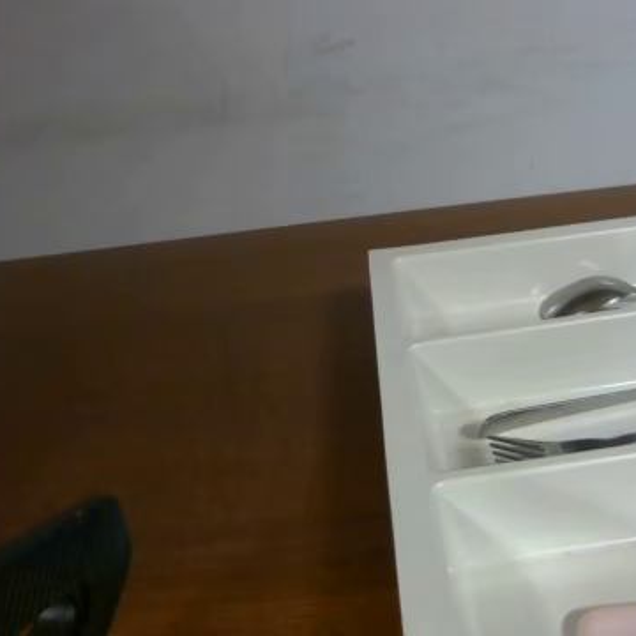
Input: How big is the gap between the gripper tips and the spoon located at (599, 292)? Answer in centimeters. Roughly is fine. Format: JSON
Output: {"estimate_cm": 36}
